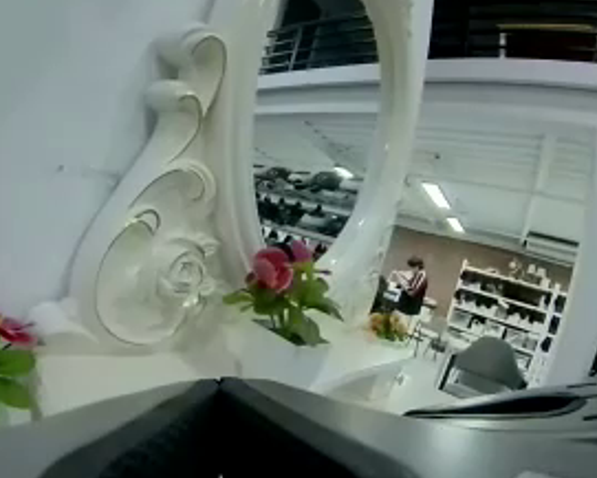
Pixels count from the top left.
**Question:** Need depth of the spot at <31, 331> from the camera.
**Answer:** The camera is 207 millimeters from the spot at <31, 331>.

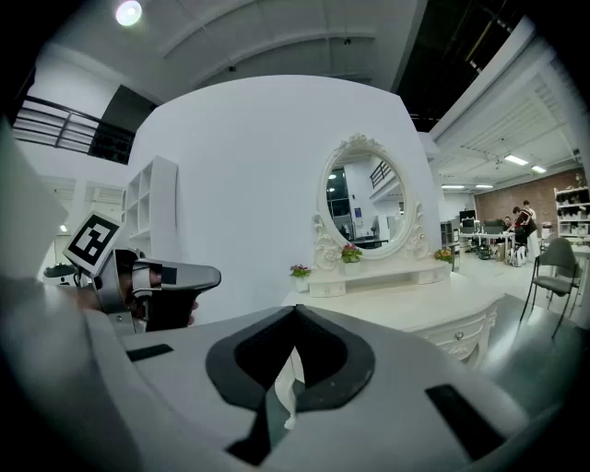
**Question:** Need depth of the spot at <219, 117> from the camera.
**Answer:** The camera is 881 millimeters from the spot at <219, 117>.

